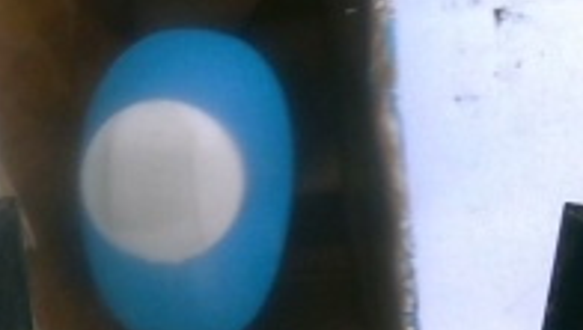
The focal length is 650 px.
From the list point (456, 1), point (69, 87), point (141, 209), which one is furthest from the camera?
point (456, 1)

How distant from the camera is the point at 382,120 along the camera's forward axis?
0.153 m

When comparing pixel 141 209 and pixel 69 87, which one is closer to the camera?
pixel 141 209

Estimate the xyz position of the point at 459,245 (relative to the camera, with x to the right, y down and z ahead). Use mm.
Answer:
(81, 40, 326)

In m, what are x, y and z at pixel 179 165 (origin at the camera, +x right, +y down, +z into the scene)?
(-0.022, 0.000, 0.125)

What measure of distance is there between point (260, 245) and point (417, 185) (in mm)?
186

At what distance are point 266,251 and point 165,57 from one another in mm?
50

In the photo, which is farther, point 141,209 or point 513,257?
point 513,257

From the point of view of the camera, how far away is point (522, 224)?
12.82 inches

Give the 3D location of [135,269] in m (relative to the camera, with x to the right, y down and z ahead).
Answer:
(-0.034, 0.022, 0.135)

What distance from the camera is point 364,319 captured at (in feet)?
0.781

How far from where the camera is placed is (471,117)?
0.320 metres

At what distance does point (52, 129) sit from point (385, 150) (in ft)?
0.330

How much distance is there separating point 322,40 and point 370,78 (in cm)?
16.1

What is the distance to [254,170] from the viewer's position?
0.136 m

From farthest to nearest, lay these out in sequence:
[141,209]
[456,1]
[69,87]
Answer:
1. [456,1]
2. [69,87]
3. [141,209]

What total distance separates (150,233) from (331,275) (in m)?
0.196

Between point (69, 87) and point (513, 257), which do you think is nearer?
point (69, 87)

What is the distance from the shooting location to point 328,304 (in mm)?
275

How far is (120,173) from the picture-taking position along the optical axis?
0.125 meters

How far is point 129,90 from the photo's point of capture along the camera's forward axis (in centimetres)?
13.2

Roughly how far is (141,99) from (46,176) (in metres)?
0.068

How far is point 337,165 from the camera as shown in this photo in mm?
316
